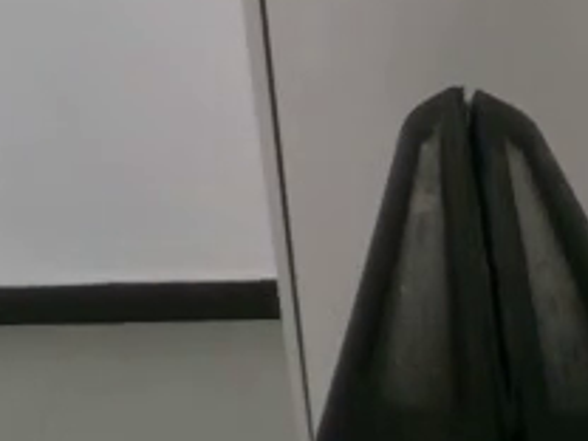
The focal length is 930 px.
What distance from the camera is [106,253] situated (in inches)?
47.05

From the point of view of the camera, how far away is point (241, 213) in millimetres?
1134

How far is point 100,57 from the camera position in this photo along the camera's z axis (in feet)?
3.15

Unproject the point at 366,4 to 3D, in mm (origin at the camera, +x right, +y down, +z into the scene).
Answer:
(42, -126, 530)

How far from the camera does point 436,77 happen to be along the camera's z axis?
0.57m

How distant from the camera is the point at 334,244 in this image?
69.4 centimetres

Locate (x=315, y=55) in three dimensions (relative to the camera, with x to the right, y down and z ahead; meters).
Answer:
(0.013, -0.101, 0.557)

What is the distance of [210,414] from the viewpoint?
47.02 inches

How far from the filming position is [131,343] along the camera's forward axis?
4.135 feet

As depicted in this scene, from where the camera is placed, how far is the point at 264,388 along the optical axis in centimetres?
121.0

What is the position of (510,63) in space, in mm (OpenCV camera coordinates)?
(135, -99, 563)

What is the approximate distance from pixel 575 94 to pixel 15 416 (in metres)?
0.88

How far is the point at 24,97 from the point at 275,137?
1.617 ft

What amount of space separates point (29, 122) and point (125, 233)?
0.20 metres

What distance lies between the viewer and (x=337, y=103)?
58.8 centimetres
